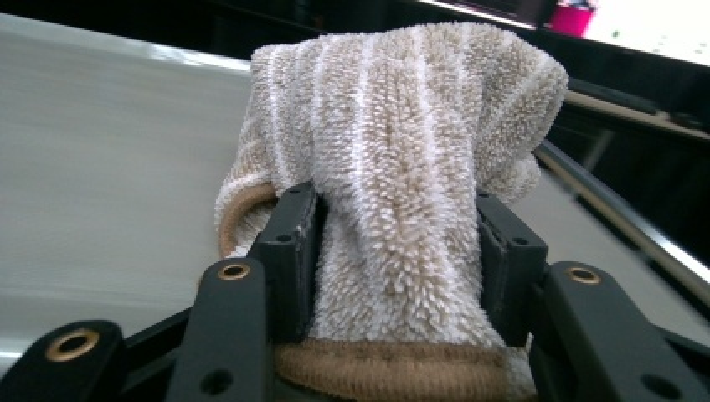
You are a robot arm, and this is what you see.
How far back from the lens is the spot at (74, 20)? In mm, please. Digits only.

1189

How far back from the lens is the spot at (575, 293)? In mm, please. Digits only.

64

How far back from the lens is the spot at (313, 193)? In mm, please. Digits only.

98

